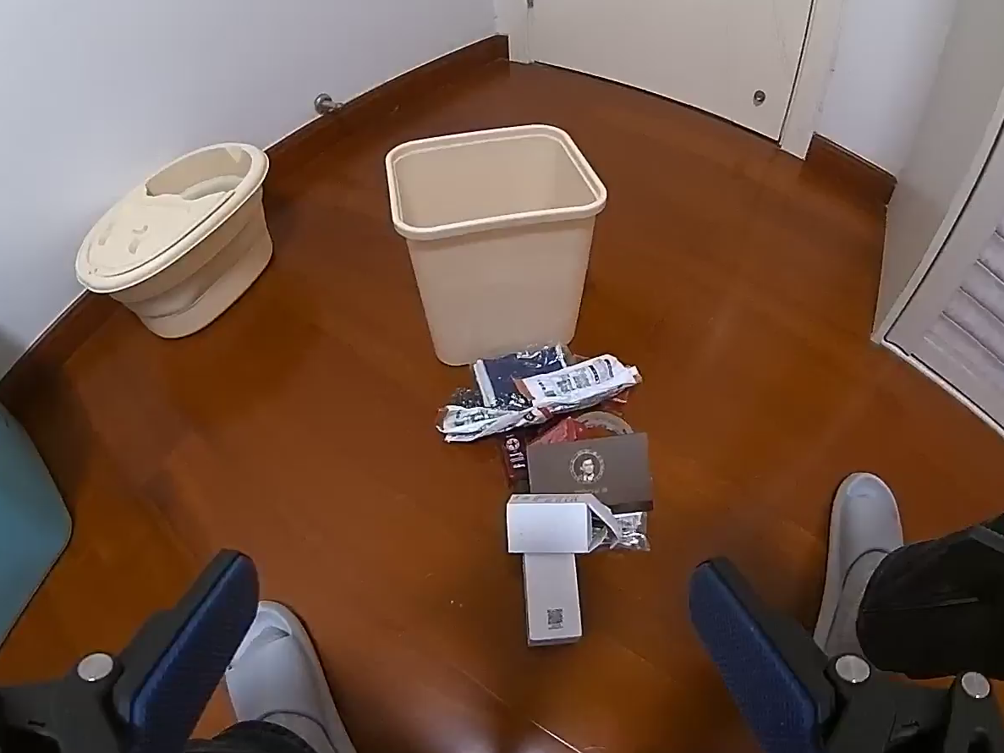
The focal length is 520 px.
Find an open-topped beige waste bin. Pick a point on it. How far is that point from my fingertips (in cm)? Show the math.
Where the fingertips would meet: at (466, 542), depth ≈ 13.1 cm
Open-topped beige waste bin: at (494, 242), depth ≈ 54.3 cm
Forward = object depth - fingertip depth = 54.3 - 13.1 = 41.2 cm
Right of the fingertips ≈ 2.9 cm
Down from the fingertips ≈ -21.1 cm
Straight-line distance = √(forward² + right² + down²) = √(41.2² + 2.9² + (-21.1)²) = 46.4 cm
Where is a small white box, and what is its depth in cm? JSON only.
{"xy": [550, 527], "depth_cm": 51.7}
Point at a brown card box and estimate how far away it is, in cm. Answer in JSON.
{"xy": [588, 468], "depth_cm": 56.3}
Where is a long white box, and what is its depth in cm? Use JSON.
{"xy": [553, 596], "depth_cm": 50.4}
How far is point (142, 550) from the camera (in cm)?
61.7
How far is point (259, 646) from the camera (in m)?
0.498
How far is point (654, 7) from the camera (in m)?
0.995
